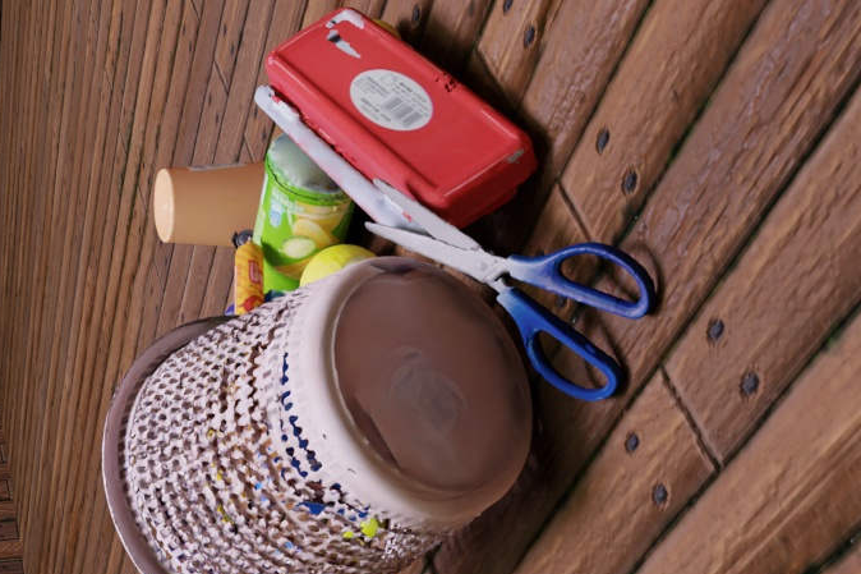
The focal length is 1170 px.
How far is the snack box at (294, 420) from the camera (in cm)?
83.5
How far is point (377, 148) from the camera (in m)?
0.667
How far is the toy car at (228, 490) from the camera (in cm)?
117.1
